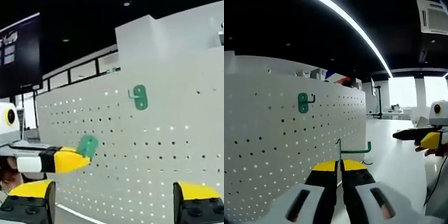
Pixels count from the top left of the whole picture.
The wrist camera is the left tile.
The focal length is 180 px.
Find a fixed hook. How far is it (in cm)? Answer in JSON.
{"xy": [139, 97], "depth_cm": 32.1}
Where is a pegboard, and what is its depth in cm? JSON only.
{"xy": [211, 136], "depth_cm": 24.4}
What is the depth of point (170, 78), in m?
0.287
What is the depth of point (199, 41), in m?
2.416
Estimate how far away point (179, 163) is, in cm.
27.6
